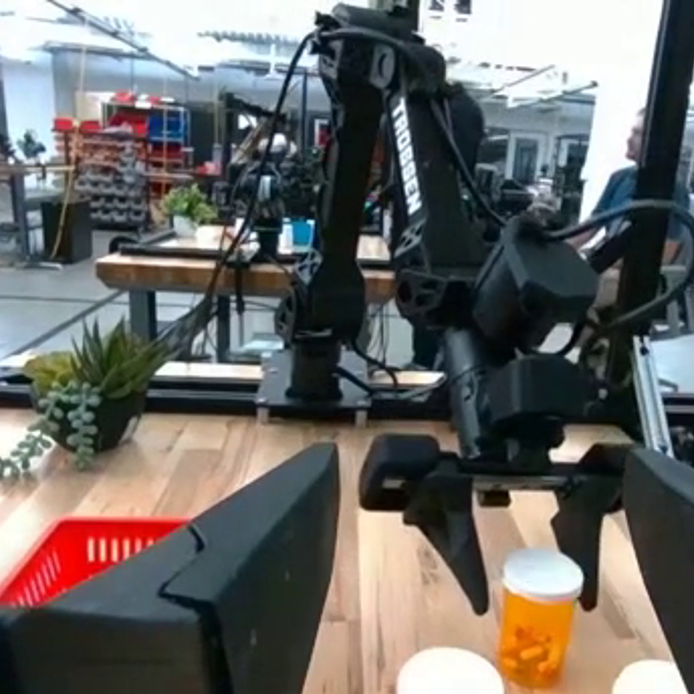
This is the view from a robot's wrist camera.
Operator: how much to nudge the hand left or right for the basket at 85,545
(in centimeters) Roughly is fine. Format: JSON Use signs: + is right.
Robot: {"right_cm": -22}
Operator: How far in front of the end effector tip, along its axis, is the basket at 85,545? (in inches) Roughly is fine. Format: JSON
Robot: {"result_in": 9}
